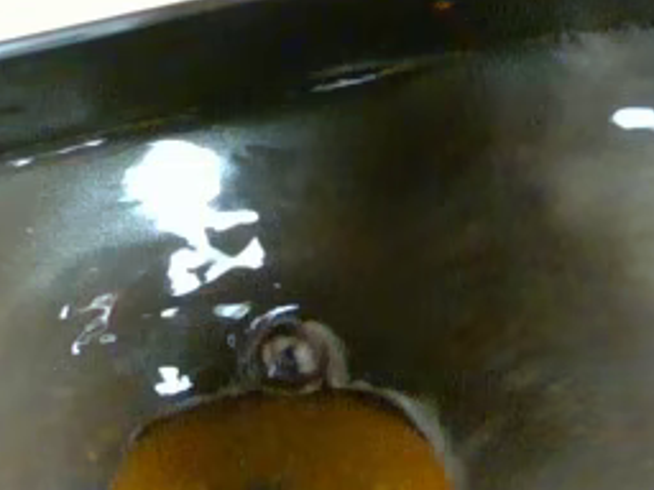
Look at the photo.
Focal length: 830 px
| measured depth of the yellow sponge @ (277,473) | 87 millimetres |
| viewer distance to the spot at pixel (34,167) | 99 millimetres |
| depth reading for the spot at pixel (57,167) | 99 millimetres |
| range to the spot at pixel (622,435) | 101 millimetres |
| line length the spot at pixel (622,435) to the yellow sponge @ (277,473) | 43 millimetres |
